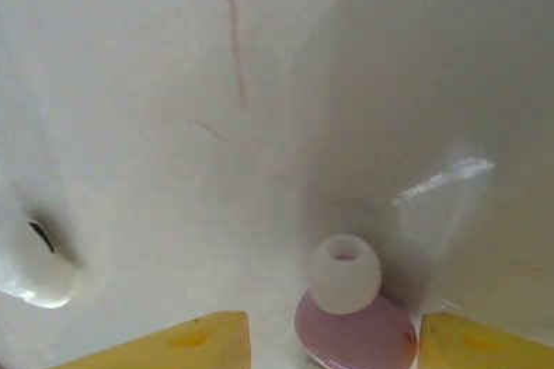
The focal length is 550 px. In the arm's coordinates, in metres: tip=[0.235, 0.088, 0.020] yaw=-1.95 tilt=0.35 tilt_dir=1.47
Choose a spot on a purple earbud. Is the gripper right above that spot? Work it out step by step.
Purple earbud: at (361, 344)
Going straight down, the gripper lands at: (334, 338)
Gap right in the picture ~ 0.004 m
Gap up in the picture ~ 0.003 m
Picture right, in the arm's axes = (cos(yaw), sin(yaw)) = (cos(-1.95), sin(-1.95)) = (-0.370, -0.929)
Picture up, in the arm's axes = (-sin(yaw), cos(yaw)) = (0.929, -0.370)
Move = gap right * picture right + gap up * picture up = 0.004 * (-0.370, -0.929) + 0.003 * (0.929, -0.370) = (0.001, -0.005) m
Goal = tip + move = (0.235, 0.088) + (0.001, -0.005) = (0.236, 0.083) m
Distance to move = sqrt(0.001**2 + (-0.005)**2) = 0.005 m
Lined up (within 0.02 m)? 0.005 < 0.02, so yes
